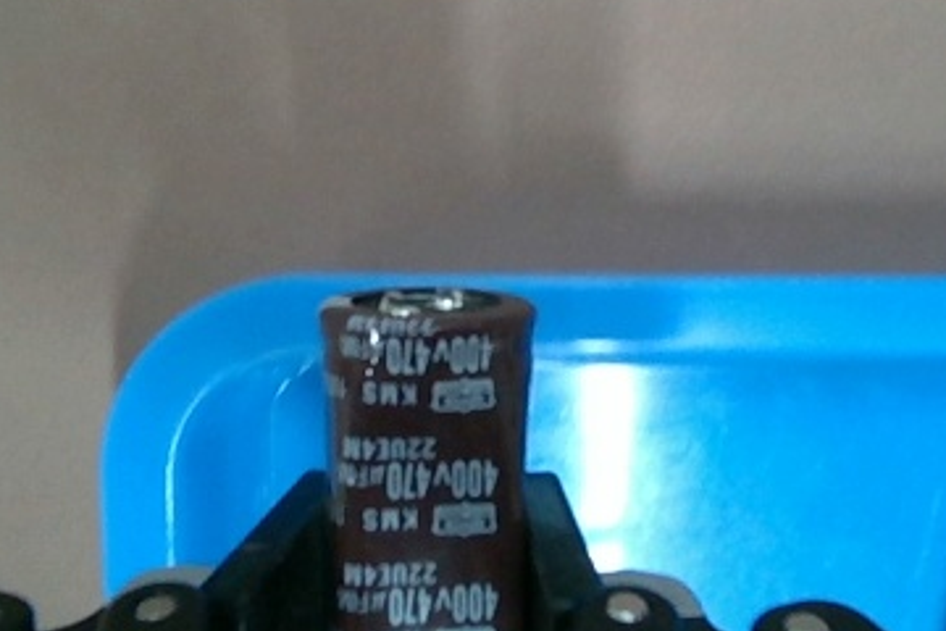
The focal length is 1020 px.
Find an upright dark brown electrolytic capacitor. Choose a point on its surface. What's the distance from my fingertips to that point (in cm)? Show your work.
Where the fingertips would meet: at (425, 567), depth ≈ 16.4 cm
Upright dark brown electrolytic capacitor: at (424, 516), depth ≈ 11.8 cm
Ahead = object depth - fingertip depth = 11.8 - 16.4 = -4.6 cm
Right of the fingertips ≈ 0.3 cm
Down from the fingertips ≈ -2.3 cm
Straight-line distance = √(ahead² + right² + down²) = √((-4.6)² + 0.3² + (-2.3)²) = 5.2 cm
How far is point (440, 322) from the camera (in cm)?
11.9
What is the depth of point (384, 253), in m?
0.202
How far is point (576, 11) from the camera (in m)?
0.198
